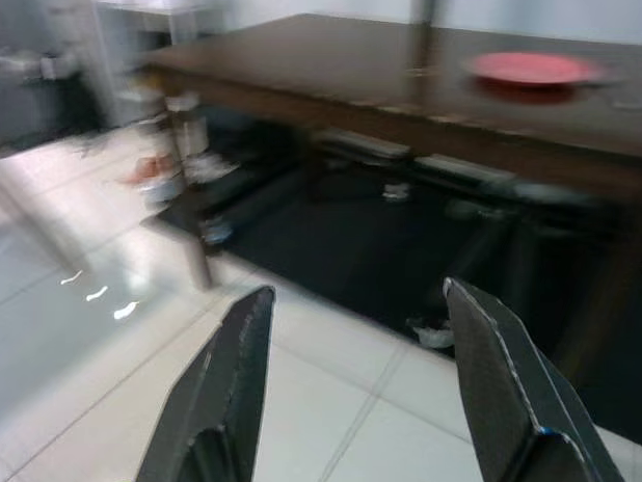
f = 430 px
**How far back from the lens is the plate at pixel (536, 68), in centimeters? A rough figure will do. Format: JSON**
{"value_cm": 78}

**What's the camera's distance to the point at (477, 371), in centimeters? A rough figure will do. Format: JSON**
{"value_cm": 9}

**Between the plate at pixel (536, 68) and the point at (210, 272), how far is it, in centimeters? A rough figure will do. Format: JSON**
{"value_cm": 93}

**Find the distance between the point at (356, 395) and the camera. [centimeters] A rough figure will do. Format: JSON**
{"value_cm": 95}

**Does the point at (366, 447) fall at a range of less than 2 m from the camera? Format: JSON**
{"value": true}

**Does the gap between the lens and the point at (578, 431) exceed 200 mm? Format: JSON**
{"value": false}

